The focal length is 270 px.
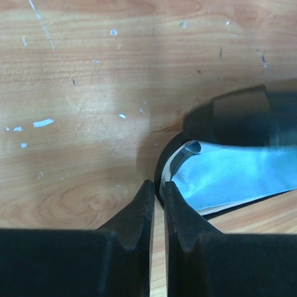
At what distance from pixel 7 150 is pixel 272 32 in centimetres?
16.7

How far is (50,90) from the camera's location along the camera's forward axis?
0.127 meters

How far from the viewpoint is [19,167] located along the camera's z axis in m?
0.128

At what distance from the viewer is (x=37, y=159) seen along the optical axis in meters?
0.130

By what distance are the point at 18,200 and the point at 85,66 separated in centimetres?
7.1

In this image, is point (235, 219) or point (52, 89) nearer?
point (52, 89)

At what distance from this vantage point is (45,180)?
134 mm

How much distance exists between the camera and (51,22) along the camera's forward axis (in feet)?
0.398

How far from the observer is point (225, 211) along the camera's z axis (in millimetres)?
186

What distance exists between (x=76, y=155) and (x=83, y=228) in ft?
0.131

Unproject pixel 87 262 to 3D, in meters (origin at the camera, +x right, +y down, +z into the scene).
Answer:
(-0.007, 0.013, 0.032)

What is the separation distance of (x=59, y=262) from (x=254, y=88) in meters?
0.159

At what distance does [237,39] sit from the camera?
16.2 centimetres

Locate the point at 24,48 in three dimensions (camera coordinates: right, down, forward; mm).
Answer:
(-52, -43, 119)

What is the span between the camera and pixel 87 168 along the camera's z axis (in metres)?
0.141

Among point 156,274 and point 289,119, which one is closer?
point 289,119

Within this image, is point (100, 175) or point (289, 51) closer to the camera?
point (100, 175)
